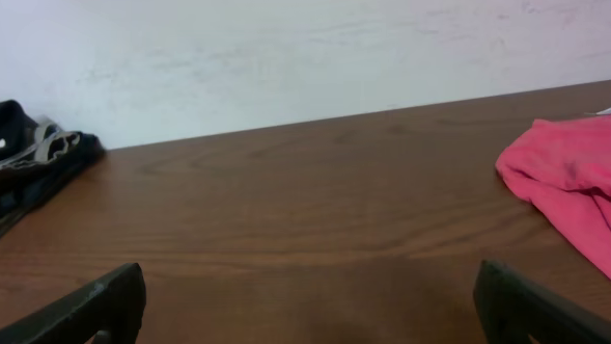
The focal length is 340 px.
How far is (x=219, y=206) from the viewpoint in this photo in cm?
43.6

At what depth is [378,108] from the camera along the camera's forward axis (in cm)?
58.7

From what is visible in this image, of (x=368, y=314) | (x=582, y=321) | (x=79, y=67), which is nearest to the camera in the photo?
(x=582, y=321)

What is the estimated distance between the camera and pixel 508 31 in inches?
20.11

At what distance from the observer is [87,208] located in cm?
48.6

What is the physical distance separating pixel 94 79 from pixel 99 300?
627 millimetres

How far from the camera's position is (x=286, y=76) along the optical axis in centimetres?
56.1

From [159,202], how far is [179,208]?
0.142 ft

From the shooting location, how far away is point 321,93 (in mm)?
574

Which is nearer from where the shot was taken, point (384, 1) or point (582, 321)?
point (582, 321)

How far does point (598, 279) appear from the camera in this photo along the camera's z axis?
0.263 m

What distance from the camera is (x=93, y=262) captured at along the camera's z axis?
1.254 feet

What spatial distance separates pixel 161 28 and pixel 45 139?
255mm

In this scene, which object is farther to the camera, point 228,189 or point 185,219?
point 228,189

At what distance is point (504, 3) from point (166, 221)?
57.0cm

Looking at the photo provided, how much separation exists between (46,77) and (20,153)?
15.7cm

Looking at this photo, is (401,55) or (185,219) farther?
(401,55)

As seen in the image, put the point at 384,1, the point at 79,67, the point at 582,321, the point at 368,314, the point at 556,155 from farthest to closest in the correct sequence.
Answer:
the point at 79,67, the point at 384,1, the point at 556,155, the point at 368,314, the point at 582,321

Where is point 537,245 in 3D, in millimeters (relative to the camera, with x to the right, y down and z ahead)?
(208, 66, 299)

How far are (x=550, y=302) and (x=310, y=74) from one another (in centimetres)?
52.5

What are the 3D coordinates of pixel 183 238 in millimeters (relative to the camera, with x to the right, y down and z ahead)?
(-142, 77, 392)

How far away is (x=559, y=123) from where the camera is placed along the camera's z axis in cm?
44.8

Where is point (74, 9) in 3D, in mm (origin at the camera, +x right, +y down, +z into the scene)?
(-365, -255, 523)
